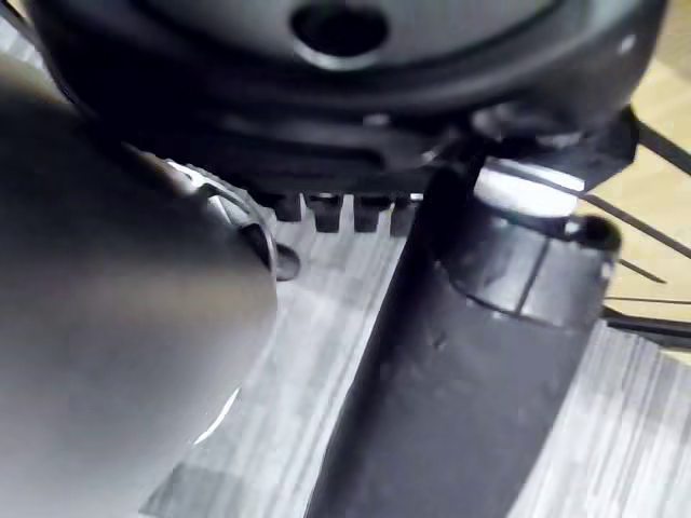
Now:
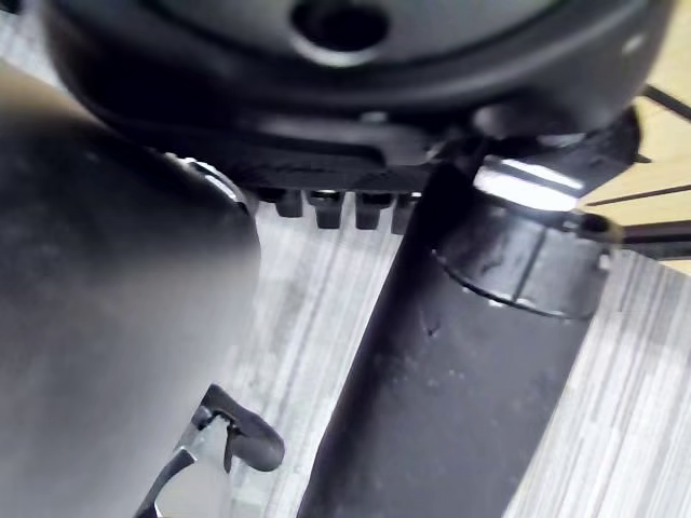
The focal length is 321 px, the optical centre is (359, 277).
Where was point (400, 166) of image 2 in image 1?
on the gripper
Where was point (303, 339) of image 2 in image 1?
[328, 406]
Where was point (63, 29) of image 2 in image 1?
on the gripper
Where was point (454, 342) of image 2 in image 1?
moved
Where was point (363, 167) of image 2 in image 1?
on the gripper
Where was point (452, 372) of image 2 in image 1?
moved
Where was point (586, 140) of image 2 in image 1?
on the gripper
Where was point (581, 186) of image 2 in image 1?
on the gripper
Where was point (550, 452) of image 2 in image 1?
out of view
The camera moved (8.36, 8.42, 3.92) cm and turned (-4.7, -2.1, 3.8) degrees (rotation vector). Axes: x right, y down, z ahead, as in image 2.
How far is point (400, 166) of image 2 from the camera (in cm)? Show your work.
Same point in image 1: it moves with the camera, so can't triangulate
Estimated depth: about 6.2 cm
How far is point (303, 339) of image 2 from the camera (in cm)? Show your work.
Same point in image 1: (328, 406)
Lens distortion: small
Corrected for the turn = (328, 406) rotated by (4.7, 2.1, -3.8) degrees = (348, 377)
Disparity in x = 348 - 303 = 45 px
Pixels from centre = 348 - 359 = -11 px
Depth = (focal length * move right - pixels from centre * move ahead) / disparity = (321 * 8.36 - (-11) * 3.92) / 45 = (2683.56 - (-43.12)) / 45 = 2726.68 / 45 = 60.6 cm
